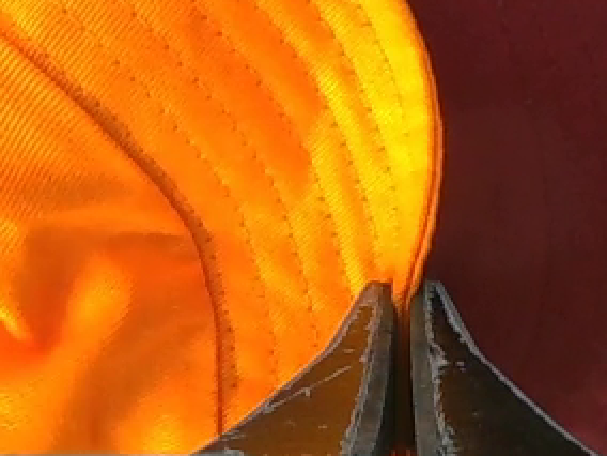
Prompt: Camera-to-pixel (x=69, y=412) range (meters)? Roughly is fine.
Response: 0.15

Prompt: How far into the scene is the maroon hat at (x=599, y=48), counting from the camera (meters)? Roughly is fine.
Response: 0.15

Prompt: Tell me how far into the scene pixel (x=30, y=260) sits, measured from the camera. I need it in meters. Roughly is fine.
Response: 0.14

Prompt: Quick one: depth of pixel (x=157, y=202) (meters)? Roughly is fine.
Response: 0.15

Prompt: the depth at pixel (x=349, y=242) (meters)? Roughly is fine.
Response: 0.15

Prompt: How much is the distance from pixel (x=24, y=270) to the maroon hat at (x=599, y=48) (meters)? Roughly is fine.
Response: 0.11

Prompt: i need the depth for pixel (x=24, y=270)
I need it in meters. Roughly is fine.
Response: 0.14

Prompt: how far away is pixel (x=71, y=90) from the camera in this shot
I need it in meters. Roughly is fine.
Response: 0.14

